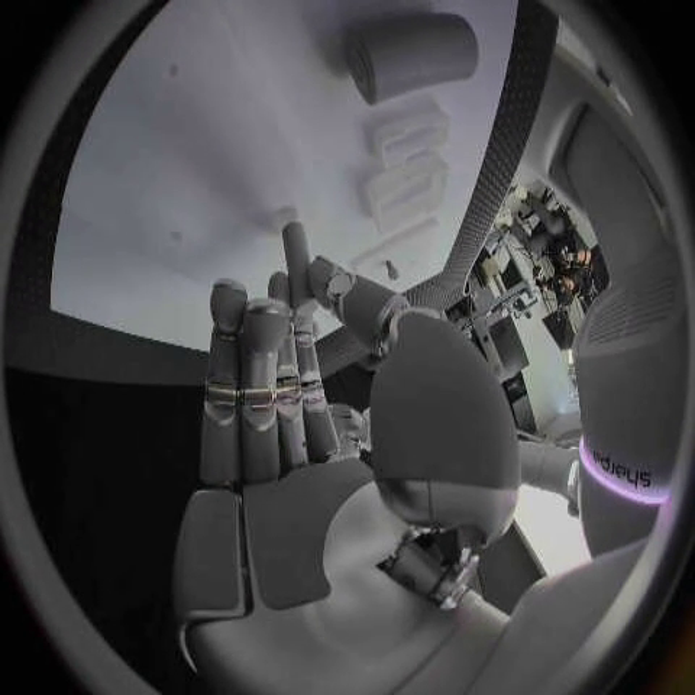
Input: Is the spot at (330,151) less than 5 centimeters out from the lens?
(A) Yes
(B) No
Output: (B) No
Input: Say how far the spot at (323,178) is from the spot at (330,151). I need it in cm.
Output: 1.8 centimeters
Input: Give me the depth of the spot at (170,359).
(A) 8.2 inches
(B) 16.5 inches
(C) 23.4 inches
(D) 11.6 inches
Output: (A) 8.2 inches
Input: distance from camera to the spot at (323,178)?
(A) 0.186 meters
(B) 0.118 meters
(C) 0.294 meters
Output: (B) 0.118 meters
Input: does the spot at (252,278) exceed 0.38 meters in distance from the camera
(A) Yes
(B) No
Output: (B) No
